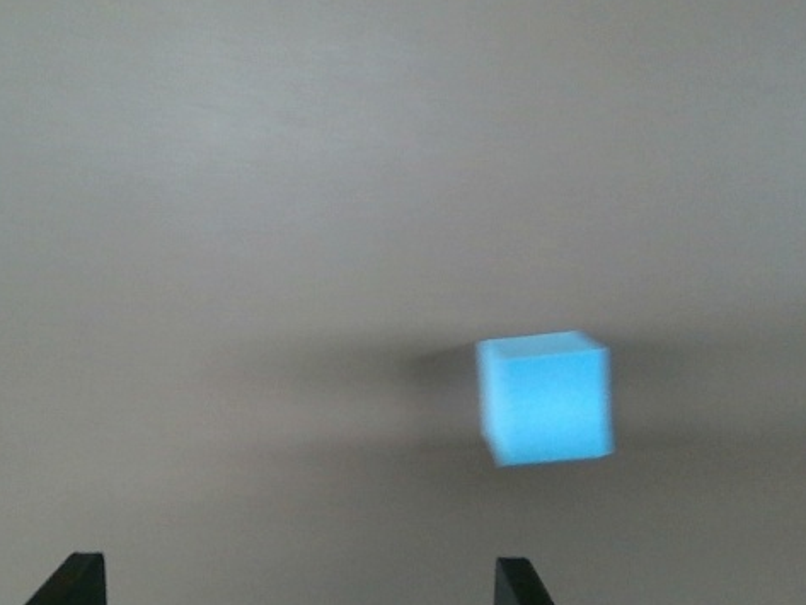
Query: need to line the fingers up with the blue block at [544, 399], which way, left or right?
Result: Right
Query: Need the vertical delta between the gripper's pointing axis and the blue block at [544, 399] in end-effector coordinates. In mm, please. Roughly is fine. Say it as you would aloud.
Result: Up: four millimetres
